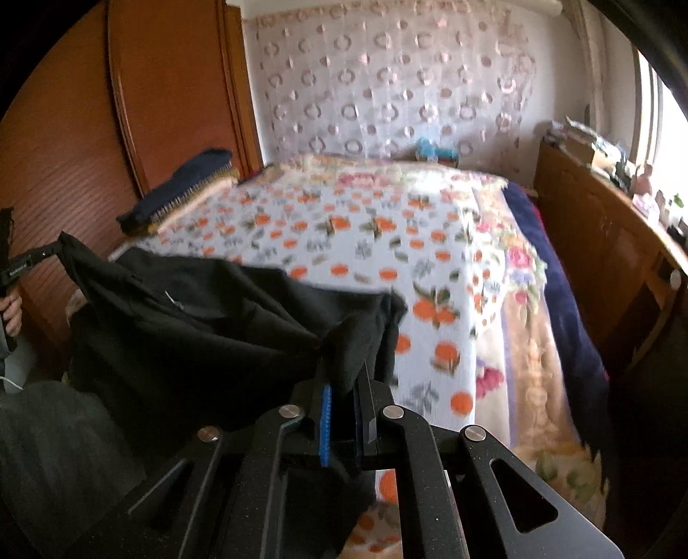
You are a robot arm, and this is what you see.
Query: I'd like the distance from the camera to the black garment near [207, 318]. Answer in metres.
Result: 0.181 metres
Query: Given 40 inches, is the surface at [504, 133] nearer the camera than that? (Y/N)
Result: N
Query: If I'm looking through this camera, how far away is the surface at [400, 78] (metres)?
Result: 1.574 metres
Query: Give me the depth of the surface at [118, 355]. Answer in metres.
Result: 0.160 metres
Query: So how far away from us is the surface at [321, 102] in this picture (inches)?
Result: 73.9 inches
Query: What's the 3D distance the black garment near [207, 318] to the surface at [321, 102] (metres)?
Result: 2.351 metres
